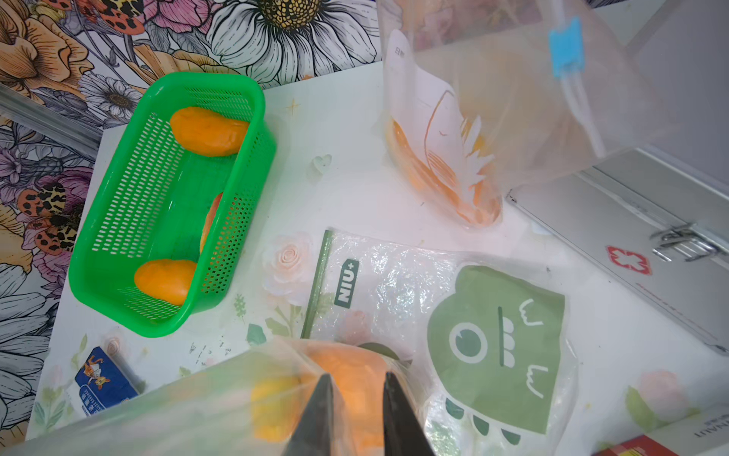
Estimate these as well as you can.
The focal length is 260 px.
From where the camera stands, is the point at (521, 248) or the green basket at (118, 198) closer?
point at (521, 248)

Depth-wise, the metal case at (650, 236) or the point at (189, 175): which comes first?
metal case at (650, 236)

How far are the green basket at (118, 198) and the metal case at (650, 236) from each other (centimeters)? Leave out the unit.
69.0

